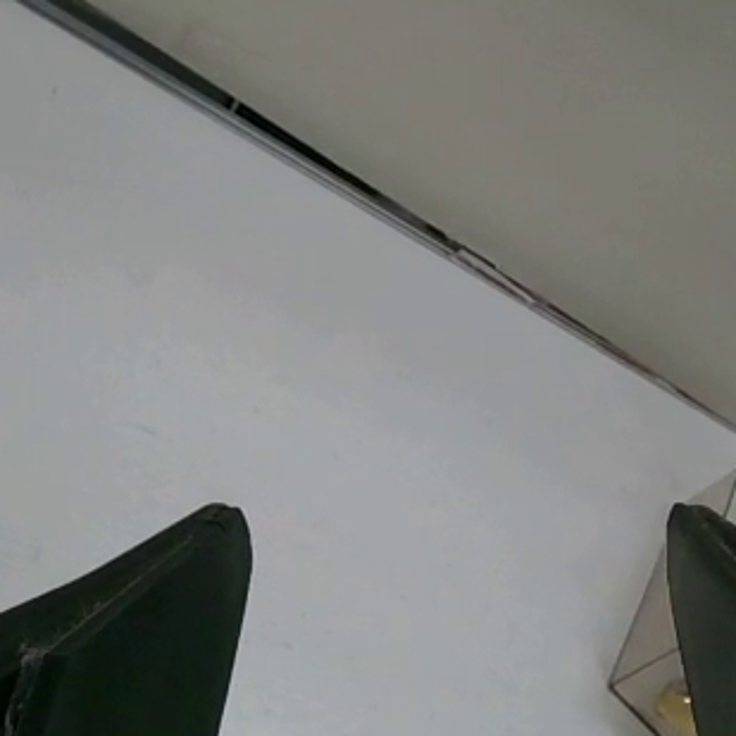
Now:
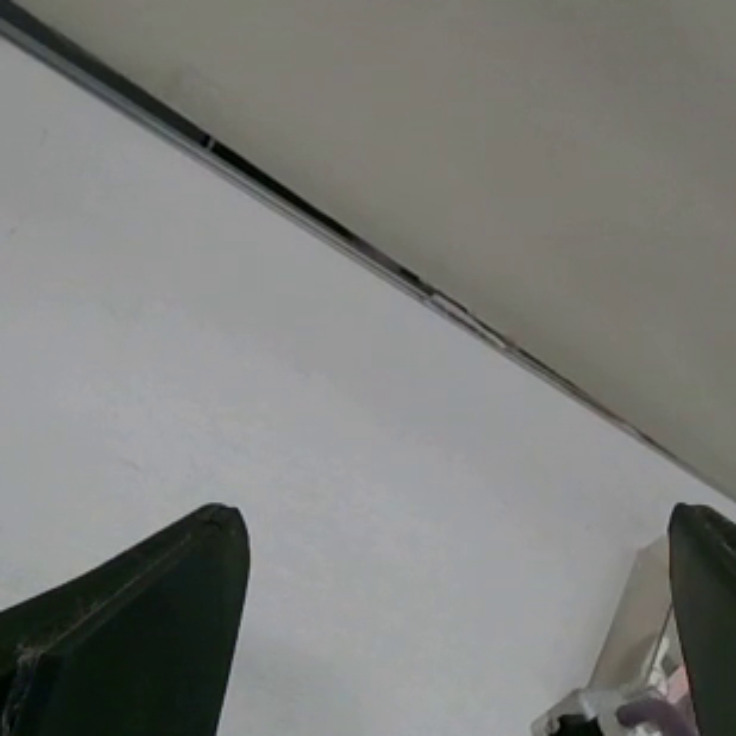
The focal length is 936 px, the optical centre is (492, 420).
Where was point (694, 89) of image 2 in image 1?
[726, 25]
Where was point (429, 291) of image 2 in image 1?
[455, 247]
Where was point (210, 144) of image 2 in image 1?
[234, 106]
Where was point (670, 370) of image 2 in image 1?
[706, 323]
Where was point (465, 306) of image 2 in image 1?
[493, 261]
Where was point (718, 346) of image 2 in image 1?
out of view
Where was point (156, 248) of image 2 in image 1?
[171, 210]
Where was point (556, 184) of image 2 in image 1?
[583, 132]
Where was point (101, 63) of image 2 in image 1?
[110, 20]
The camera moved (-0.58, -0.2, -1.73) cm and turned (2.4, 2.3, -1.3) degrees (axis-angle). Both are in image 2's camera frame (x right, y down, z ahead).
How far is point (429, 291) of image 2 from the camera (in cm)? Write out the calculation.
In image 1: (455, 247)
Lens distortion: small
With the camera's turn undone = (455, 247) rotated by (-2.4, -2.3, 1.3) degrees = (421, 286)
Shift in x = 421 - 429 = -8 px, too small to triangulate
Estimated depth ≈ 76.4 cm
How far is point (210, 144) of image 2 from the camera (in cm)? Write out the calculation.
In image 1: (234, 106)
Lens distortion: small
With the camera's turn undone = (234, 106) rotated by (-2.4, -2.3, 1.3) degrees = (204, 139)
Shift in x = 204 - 210 = -6 px, too small to triangulate
Estimated depth ≈ 66.8 cm
